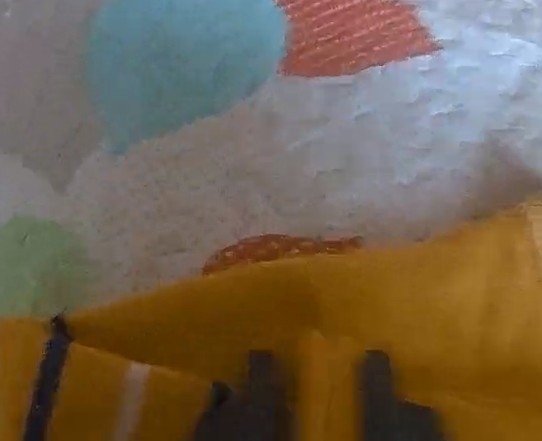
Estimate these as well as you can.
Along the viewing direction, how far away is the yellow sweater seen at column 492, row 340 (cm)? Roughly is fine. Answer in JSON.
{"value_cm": 14}
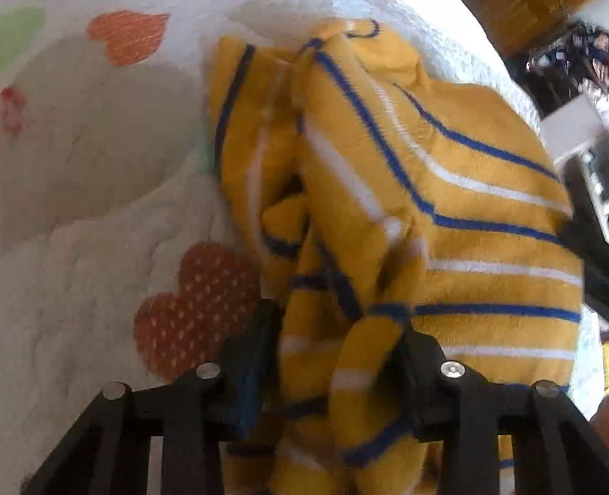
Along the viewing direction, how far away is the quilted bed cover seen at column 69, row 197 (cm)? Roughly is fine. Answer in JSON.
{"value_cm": 10}
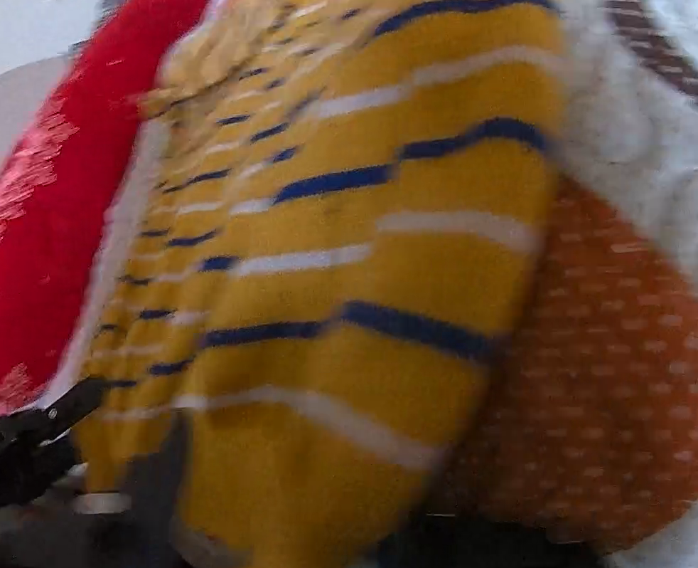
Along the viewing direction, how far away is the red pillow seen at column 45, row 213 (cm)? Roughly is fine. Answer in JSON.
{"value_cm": 54}
